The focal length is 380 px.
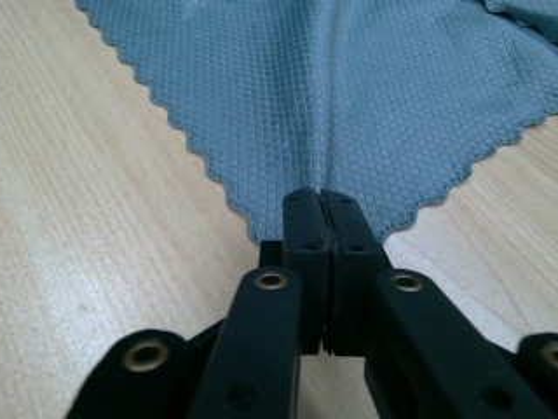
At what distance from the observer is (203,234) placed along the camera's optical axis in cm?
11.5

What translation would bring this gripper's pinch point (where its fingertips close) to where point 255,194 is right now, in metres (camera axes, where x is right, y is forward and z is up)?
(-0.017, -0.003, 0.011)

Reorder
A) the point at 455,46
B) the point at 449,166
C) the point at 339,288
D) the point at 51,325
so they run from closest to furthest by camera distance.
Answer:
the point at 339,288 < the point at 51,325 < the point at 449,166 < the point at 455,46

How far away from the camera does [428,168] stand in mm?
125

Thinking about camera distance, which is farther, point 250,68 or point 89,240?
point 250,68

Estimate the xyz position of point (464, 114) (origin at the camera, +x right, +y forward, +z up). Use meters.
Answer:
(0.067, 0.135, 0.034)

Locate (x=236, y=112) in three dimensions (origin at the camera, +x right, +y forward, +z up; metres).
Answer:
(-0.014, 0.122, 0.031)

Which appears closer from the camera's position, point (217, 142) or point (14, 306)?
point (14, 306)

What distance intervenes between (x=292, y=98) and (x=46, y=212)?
85 millimetres

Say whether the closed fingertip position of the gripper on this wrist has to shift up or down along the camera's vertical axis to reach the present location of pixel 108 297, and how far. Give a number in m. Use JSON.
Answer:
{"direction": "down", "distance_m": 0.018}

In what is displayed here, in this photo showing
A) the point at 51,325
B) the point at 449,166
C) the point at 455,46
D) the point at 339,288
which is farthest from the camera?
the point at 455,46

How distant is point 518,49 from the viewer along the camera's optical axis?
15.4 cm

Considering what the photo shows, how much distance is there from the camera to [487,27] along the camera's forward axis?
0.525ft

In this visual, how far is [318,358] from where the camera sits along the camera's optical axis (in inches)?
3.89

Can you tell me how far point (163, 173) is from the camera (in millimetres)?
126

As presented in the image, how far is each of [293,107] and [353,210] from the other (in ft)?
0.15

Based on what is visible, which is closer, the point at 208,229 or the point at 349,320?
the point at 349,320

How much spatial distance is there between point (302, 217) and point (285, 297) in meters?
0.03

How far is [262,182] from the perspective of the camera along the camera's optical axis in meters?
0.11

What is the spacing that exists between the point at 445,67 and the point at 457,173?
4.7cm

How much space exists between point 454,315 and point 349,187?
53 mm

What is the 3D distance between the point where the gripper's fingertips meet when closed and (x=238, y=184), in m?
0.03

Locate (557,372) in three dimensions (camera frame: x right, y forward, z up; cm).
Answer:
(3.8, 5.1, -2.2)

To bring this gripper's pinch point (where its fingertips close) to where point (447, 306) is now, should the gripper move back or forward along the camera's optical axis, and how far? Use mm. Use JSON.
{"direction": "back", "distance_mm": 49}

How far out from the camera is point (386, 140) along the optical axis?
121 millimetres

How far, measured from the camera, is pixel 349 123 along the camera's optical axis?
4.77 inches

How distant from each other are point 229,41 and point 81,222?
0.280 feet
